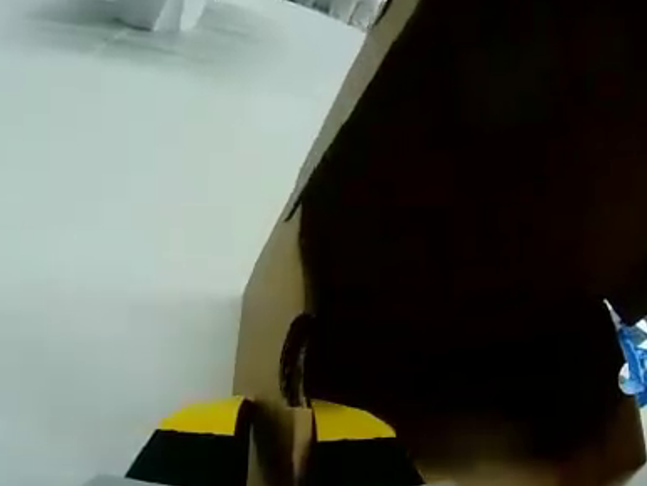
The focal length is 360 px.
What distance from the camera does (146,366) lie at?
0.151 m

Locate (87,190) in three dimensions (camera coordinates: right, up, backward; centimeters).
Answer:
(-15.5, 3.5, -19.5)

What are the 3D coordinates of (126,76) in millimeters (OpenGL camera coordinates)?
(-197, 173, -291)

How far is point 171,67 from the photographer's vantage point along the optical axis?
1.098ft

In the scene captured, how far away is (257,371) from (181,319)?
0.244 feet

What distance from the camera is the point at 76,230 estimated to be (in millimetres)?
175

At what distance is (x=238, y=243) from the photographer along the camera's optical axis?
225 millimetres

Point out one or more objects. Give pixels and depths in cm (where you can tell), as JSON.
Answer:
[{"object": "smooth white worktop", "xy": [10, 220], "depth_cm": 15.3}, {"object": "brown shoe box", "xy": [513, 186]}]

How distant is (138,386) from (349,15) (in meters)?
2.760

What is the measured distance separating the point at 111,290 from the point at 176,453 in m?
0.127

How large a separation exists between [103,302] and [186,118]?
19.3cm

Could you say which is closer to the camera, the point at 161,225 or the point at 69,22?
the point at 161,225

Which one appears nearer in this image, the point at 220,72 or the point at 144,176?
the point at 144,176

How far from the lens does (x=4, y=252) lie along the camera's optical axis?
0.463 ft

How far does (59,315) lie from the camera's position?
14.2cm

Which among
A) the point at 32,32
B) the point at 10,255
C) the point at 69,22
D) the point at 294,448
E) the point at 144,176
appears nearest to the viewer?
the point at 294,448

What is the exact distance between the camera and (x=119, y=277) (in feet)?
0.566

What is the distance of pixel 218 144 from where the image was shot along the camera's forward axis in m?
0.281
